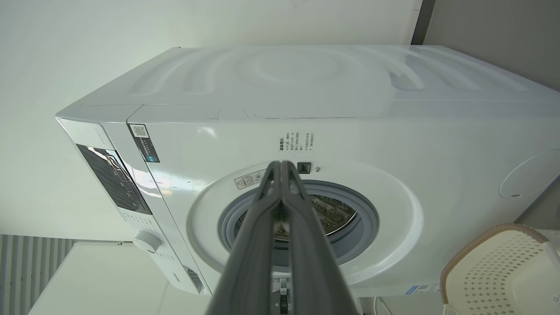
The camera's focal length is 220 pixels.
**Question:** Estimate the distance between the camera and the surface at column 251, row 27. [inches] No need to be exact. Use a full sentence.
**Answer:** The image puts the surface at column 251, row 27 at a depth of 29 in.

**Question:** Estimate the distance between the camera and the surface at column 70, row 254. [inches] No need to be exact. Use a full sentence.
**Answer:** The image puts the surface at column 70, row 254 at a depth of 51 in.

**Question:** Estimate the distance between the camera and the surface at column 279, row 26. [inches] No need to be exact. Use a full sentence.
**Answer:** The image puts the surface at column 279, row 26 at a depth of 29 in.

